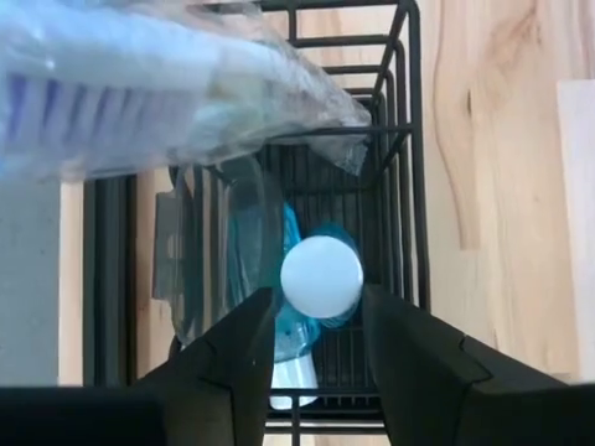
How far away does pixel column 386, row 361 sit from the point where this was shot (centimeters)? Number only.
8.9

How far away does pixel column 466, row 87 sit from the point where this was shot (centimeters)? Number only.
20.9

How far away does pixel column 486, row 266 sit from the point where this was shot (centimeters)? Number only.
20.2

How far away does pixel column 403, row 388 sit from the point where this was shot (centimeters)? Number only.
8.0

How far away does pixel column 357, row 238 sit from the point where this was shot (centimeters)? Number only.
19.3

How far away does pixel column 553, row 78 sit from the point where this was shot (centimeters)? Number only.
20.6

